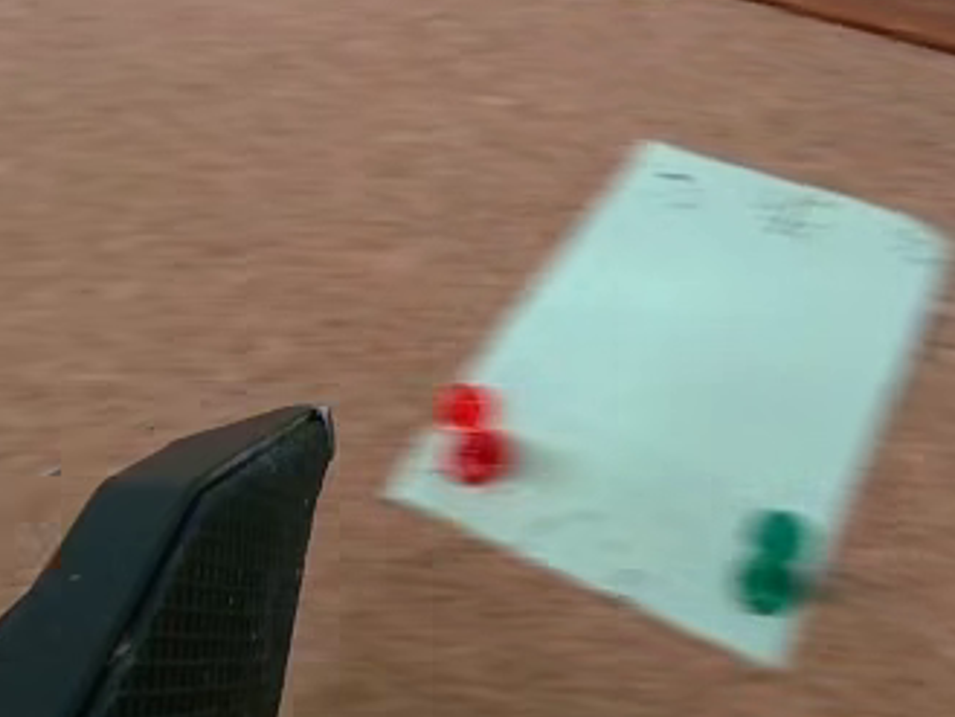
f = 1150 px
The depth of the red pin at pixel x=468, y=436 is thirteen centimetres.
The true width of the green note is five centimetres.
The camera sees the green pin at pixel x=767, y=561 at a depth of thirteen centimetres.
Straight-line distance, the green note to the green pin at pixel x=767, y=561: three centimetres.
